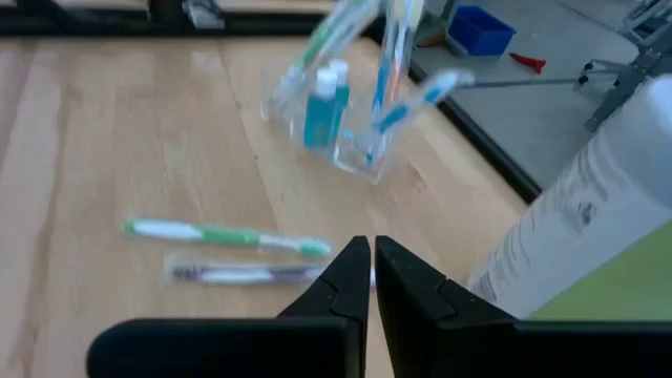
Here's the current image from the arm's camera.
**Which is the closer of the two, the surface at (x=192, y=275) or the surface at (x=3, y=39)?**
The surface at (x=192, y=275)

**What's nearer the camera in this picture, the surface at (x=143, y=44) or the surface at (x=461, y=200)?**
The surface at (x=461, y=200)

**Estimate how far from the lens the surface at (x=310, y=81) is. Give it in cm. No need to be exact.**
~39 centimetres

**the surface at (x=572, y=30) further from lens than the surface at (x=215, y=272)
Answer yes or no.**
Yes

